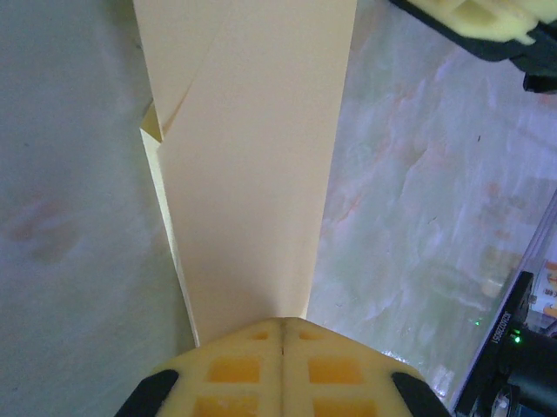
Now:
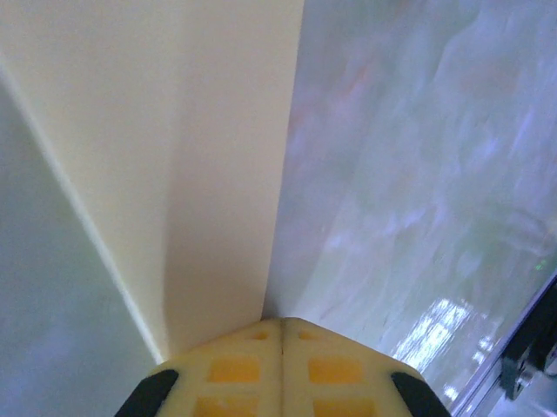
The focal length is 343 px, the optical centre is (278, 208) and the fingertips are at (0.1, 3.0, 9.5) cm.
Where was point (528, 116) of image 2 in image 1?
[462, 210]
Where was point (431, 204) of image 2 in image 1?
[399, 290]
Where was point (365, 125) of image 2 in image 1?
[355, 239]
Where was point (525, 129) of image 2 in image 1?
[461, 220]
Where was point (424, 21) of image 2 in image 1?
[394, 158]
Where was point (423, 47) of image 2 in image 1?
[393, 176]
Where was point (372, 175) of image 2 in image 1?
[359, 275]
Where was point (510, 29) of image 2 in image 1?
[447, 155]
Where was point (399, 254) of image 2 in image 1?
[377, 333]
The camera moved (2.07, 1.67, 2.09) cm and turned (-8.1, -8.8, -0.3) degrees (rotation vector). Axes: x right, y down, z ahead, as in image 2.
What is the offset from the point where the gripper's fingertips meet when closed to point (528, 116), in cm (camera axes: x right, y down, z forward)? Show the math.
In image 1: (462, 210)
Lens distortion: small
Without the rotation = (462, 210) rotated by (8.1, 8.8, 0.3) degrees = (539, 160)
Parallax in y = 160 - 116 = 44 px
Pixels from centre = 160 - 208 = -48 px
Depth = (focal length * move down - pixels from centre * move ahead) / parallax = (343 * 1.67 - (-48) * 2.09) / 44 = (572.81 - (-100.32)) / 44 = 673.13 / 44 = 15.3 cm
Right of the camera = (x - centre x) * depth / focal length = (528 - 278) * 15.3 / 343 = 11.2 cm
Down from the camera = (y - centre y) * depth / focal length = (116 - 208) * 15.3 / 343 = -4.1 cm
From the fingertips = (right, down, depth) - fingertips = (11.2, -4.1, 15.3) - (0.1, 3.0, 9.5) = (11.1, -7.1, 5.8) cm
Between the fingers? no
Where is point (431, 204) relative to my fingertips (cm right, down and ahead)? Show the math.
In image 1: (399, 290)
Lens distortion: small
Without the rotation = (399, 290) rotated by (8.1, 8.8, 0.3) degrees = (458, 245)
Parallax in y = 245 - 204 = 41 px
Pixels from centre = 245 - 208 = 37 px
Depth = (focal length * move down - pixels from centre * move ahead) / parallax = (343 * 1.67 - 37 * 2.09) / 41 = (572.81 - 77.33) / 41 = 495.48 / 41 = 12.1 cm
Right of the camera = (x - centre x) * depth / focal length = (431 - 278) * 12.1 / 343 = 5.4 cm
Down from the camera = (y - centre y) * depth / focal length = (204 - 208) * 12.1 / 343 = -0.1 cm
From the fingertips = (right, down, depth) - fingertips = (5.4, -0.1, 12.1) - (0.1, 3.0, 9.5) = (5.3, -3.1, 2.6) cm
Between the fingers? no
